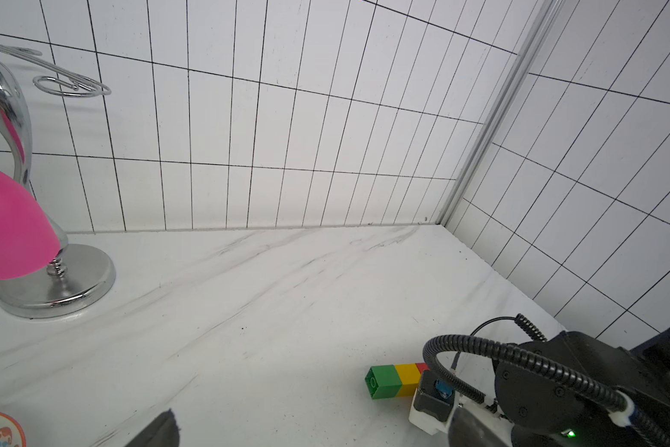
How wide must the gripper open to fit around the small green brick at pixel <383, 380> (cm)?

4.9 cm

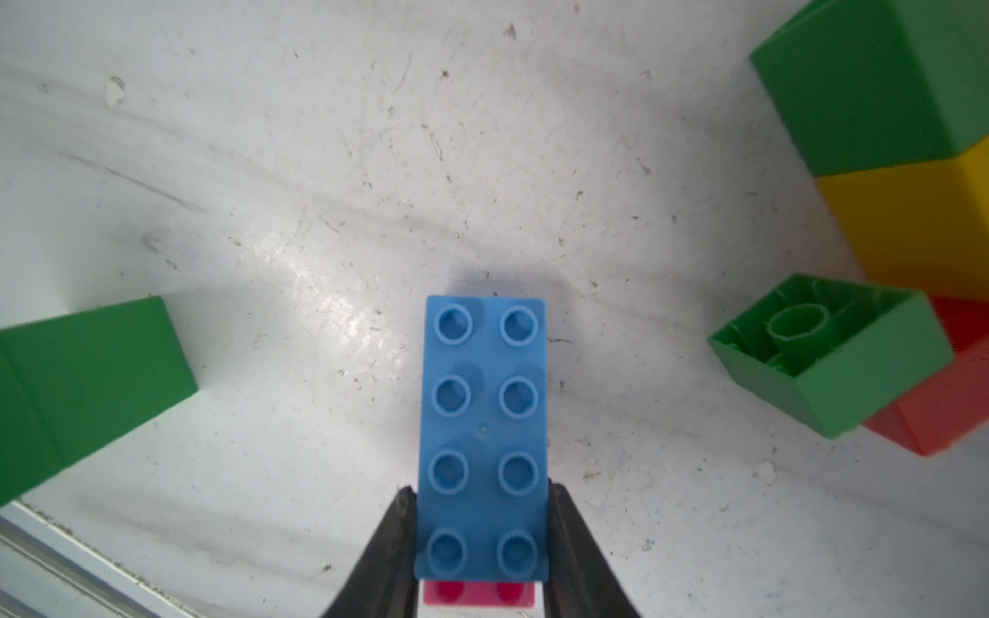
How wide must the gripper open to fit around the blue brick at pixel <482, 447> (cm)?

3.1 cm

